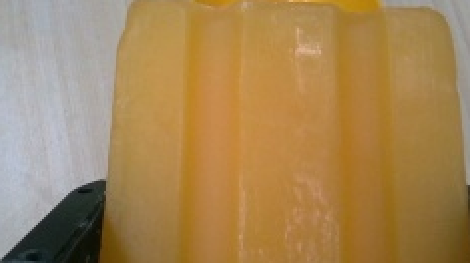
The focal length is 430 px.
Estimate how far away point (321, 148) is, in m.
0.077
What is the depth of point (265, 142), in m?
0.077
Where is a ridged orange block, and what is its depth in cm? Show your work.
Location: (281, 222)
Endpoints: (106, 204), (467, 204)
Apparent size = 467 - 106 = 361 px
True size ~ 6.5 cm
Distance from the camera = focal length * true size / apparent size = 430 * 6.5 / 361 = 7.7 cm
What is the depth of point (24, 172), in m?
0.203
